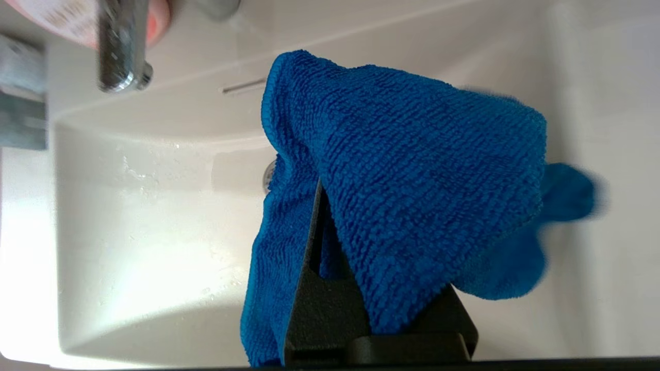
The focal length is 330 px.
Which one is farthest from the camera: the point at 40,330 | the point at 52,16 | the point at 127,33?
the point at 40,330

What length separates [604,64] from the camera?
0.899 feet

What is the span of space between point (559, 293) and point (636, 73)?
7.42 inches

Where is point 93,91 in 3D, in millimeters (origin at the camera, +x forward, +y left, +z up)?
(445, 323, 129)

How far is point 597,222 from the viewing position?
0.884ft

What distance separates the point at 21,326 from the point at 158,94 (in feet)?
1.658

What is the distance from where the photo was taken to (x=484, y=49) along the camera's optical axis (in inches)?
11.62

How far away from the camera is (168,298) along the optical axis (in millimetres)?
480

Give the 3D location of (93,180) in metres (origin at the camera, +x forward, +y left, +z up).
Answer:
(0.477, 0.346, 0.009)

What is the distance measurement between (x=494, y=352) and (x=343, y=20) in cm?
33.5

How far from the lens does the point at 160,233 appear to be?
1.648ft

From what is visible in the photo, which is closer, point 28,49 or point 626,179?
point 626,179

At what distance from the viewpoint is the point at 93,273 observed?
46.3 cm

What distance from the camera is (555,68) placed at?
271 millimetres

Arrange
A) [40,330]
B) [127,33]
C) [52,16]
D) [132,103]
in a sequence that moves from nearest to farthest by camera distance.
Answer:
[127,33], [52,16], [132,103], [40,330]

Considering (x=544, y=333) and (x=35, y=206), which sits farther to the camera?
(x=35, y=206)

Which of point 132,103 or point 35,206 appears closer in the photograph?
point 132,103

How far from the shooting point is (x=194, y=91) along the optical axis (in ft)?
1.251

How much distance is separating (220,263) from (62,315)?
0.210m

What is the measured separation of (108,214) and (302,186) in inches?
18.80

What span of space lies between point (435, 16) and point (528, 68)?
0.289 ft

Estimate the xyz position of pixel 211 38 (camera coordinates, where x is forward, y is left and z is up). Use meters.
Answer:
(0.372, 0.135, 0.167)

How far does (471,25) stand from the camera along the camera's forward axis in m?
0.279
